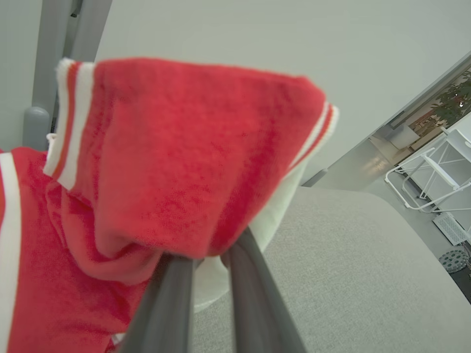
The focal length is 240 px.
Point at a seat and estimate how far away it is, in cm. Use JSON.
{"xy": [456, 141], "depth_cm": 176.0}
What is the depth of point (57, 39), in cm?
34.3
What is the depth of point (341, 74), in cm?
54.3
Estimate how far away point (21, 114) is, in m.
0.404
